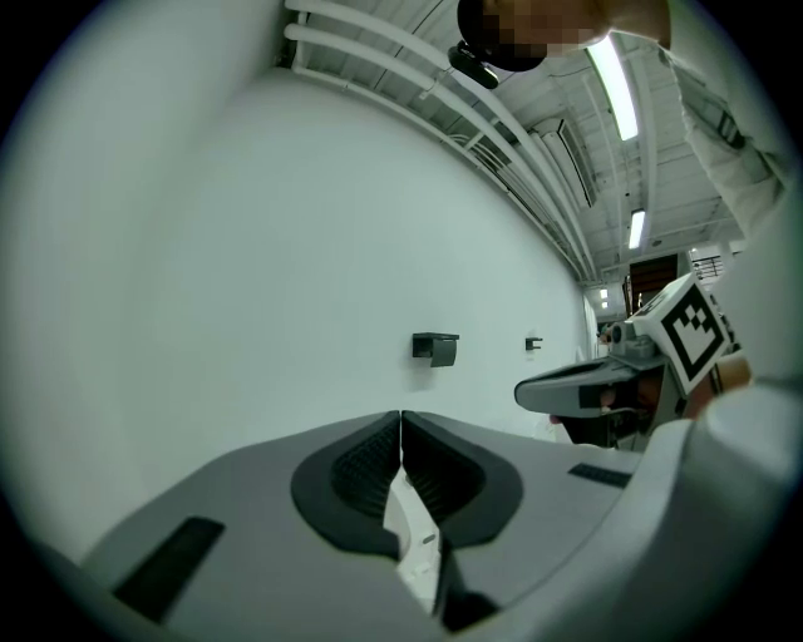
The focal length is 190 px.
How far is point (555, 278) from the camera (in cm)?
215.0
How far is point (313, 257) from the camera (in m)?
0.59
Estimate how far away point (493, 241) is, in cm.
125.0
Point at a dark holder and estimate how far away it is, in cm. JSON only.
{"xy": [436, 346], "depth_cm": 70.1}
